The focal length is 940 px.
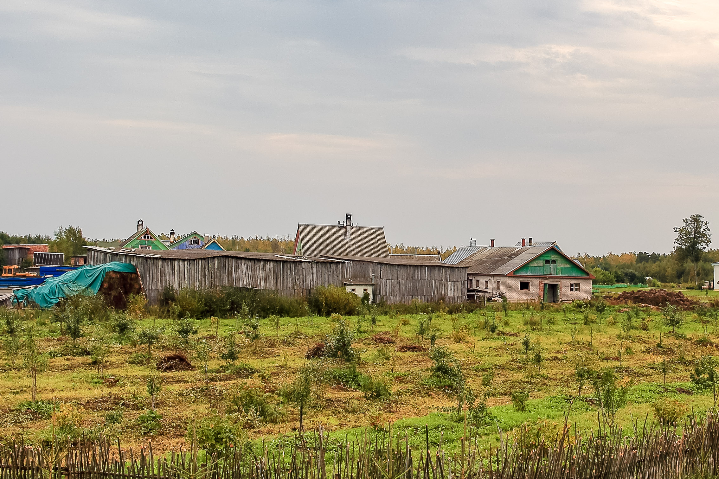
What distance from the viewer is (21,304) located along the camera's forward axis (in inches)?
1579

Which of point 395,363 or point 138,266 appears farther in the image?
point 138,266

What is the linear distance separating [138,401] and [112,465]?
8.21 meters

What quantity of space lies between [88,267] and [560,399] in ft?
86.3

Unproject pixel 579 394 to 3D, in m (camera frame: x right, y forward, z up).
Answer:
(4.28, 17.84, -3.02)

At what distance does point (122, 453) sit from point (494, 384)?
10.1 metres

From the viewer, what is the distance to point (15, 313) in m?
33.6

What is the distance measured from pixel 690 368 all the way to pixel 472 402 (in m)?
8.91

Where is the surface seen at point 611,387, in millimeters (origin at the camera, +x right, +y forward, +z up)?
(4583, 16652, -2709)

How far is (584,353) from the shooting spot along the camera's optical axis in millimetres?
25686

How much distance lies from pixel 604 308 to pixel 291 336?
835 inches

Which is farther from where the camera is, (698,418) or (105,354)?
(105,354)

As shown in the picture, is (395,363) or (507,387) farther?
(395,363)

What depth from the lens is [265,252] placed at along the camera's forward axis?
53.4m

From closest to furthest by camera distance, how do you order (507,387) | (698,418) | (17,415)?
(698,418) → (17,415) → (507,387)

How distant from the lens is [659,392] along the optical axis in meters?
18.9

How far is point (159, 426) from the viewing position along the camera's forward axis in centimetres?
1509

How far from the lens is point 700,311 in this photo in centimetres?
4556

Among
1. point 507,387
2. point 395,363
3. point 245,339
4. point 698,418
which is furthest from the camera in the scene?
point 245,339

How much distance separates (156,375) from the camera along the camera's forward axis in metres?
20.5

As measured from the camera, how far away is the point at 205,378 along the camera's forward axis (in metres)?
20.3

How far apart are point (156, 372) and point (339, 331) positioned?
18.3 feet

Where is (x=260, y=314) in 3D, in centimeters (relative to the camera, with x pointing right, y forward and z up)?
(-353, 3679, -284)
